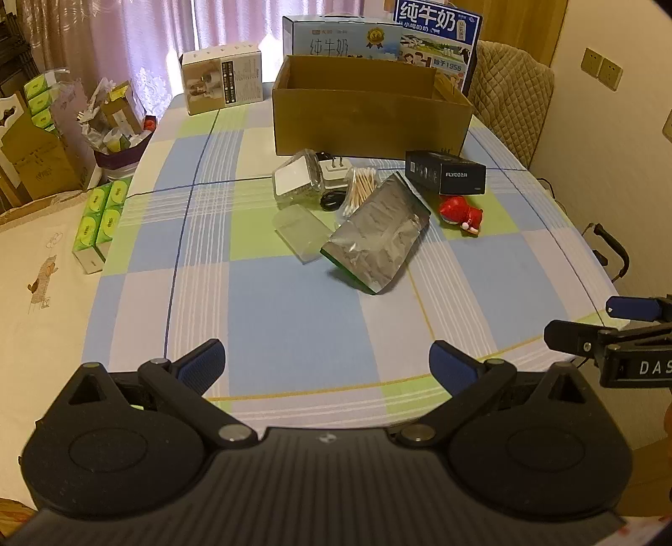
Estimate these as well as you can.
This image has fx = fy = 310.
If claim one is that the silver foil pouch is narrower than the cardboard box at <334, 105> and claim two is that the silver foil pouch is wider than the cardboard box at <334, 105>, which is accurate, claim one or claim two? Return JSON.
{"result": "claim one"}
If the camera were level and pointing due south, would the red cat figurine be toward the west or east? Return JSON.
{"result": "west"}
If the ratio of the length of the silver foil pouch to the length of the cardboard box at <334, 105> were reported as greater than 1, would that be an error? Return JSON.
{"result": "yes"}
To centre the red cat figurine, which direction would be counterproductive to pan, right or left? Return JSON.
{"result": "left"}
